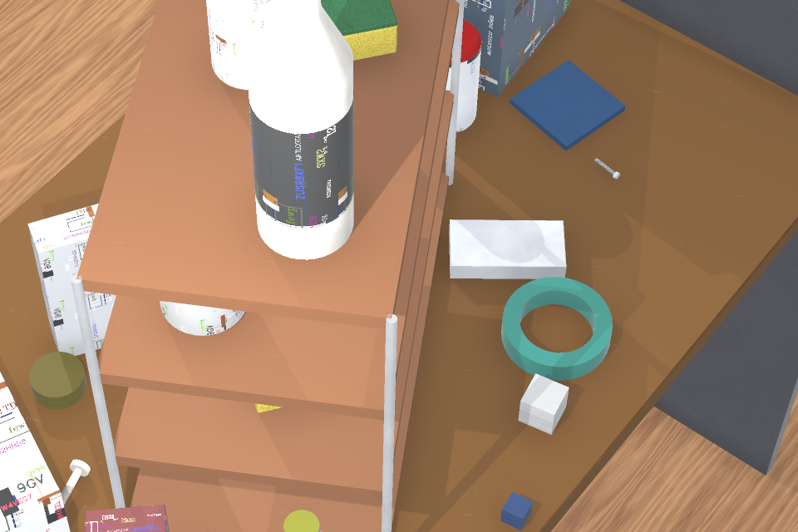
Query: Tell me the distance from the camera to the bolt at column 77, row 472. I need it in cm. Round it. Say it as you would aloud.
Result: one hundred eighty-six centimetres
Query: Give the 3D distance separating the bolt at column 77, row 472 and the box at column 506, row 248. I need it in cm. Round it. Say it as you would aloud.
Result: forty-nine centimetres
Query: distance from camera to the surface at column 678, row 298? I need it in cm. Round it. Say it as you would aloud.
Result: two hundred one centimetres
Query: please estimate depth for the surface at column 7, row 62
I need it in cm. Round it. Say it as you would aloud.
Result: three hundred fifteen centimetres
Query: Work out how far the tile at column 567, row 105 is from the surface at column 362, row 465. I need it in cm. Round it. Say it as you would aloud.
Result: sixty centimetres
